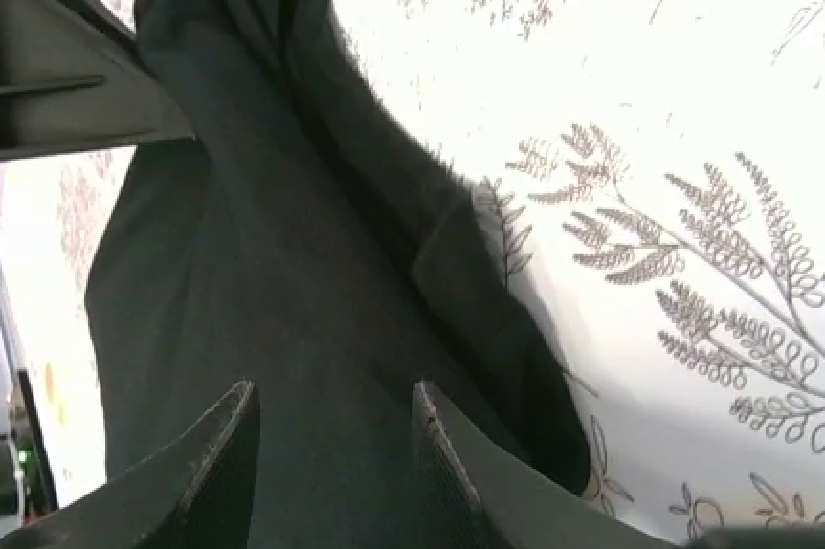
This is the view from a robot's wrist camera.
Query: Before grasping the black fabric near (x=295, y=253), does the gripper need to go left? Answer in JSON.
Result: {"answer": true}
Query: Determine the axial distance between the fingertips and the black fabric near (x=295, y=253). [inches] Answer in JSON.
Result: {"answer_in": 2.6}
